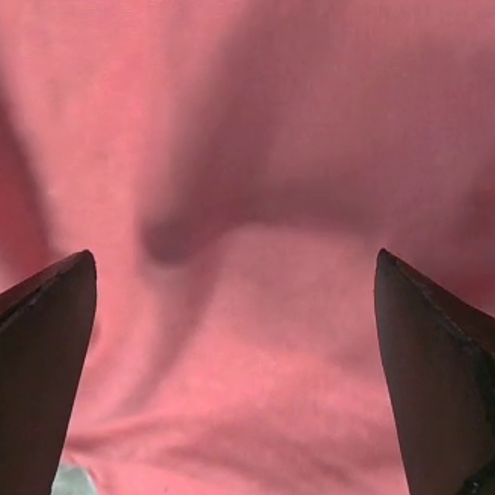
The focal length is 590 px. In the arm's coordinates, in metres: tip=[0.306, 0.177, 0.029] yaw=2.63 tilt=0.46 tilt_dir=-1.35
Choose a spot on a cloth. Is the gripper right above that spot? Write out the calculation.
Cloth: pixel (230, 65)
Going straight down, the gripper lands at: (253, 234)
Gap right in the image ≈ -0.005 m
Gap up in the image ≈ 0.048 m
Image right, in the arm's axes = (cos(yaw), sin(yaw)) = (cos(2.63), sin(2.63)) = (-0.872, 0.490)
Image up, in the arm's axes = (-sin(yaw), cos(yaw)) = (-0.490, -0.872)
Move = gap right · image right + gap up · image up = -0.005 · (-0.872, 0.490) + 0.048 · (-0.490, -0.872) = (-0.019, -0.044) m
New position = tip + move = (0.306, 0.177) + (-0.019, -0.044) = (0.287, 0.133) m
Length of the move = √((-0.019)² + (-0.044)²) = 0.048 m
Lined up (within 0.02 m)? 0.048 ≥ 0.02, so no
